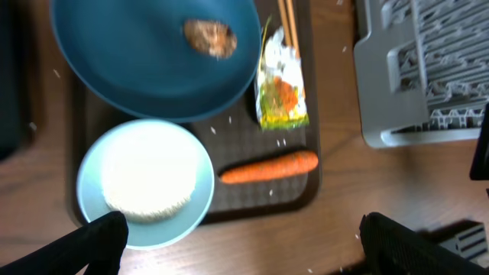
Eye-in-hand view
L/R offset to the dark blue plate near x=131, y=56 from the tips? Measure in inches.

Roughly 5.0 in to the left for the dark blue plate.

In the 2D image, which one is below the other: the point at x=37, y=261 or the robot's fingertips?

The point at x=37, y=261 appears below the robot's fingertips in the 2D image.

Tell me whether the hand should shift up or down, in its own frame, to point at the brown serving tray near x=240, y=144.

To aim directly at the brown serving tray near x=240, y=144, the end effector must shift, in its own frame, down.

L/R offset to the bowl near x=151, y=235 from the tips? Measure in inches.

Roughly 3.7 in to the left for the bowl near x=151, y=235.

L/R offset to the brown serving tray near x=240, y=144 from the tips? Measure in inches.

Roughly 0.3 in to the left for the brown serving tray.

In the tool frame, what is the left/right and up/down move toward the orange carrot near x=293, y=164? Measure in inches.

The sideways and vertical offset from the gripper's axis to the orange carrot near x=293, y=164 is 2.3 in to the right and 3.8 in down.

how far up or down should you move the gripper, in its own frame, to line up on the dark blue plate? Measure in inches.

Approximately 1.3 in up.

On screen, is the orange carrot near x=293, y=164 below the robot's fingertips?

No.

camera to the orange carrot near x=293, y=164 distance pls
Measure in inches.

Somewhere near 12.4 in.

